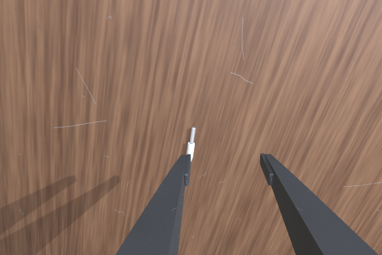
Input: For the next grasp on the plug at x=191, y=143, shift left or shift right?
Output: left
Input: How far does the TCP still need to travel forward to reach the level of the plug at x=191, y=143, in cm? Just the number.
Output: 10.0
